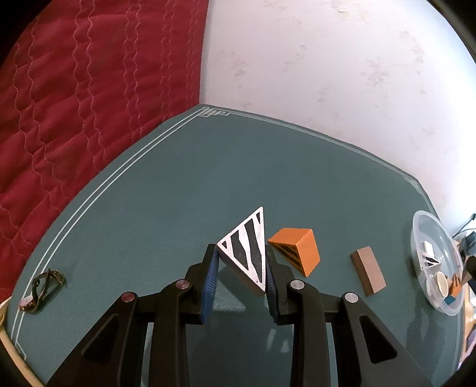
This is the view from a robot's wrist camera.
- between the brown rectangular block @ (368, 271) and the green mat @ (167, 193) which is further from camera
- The green mat sits farther back.
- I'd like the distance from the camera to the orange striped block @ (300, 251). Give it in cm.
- Approximately 16.2 cm.
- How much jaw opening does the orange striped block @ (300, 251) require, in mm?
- I'd say 38 mm.
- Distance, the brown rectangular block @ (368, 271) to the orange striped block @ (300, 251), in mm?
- Best guess: 94 mm.
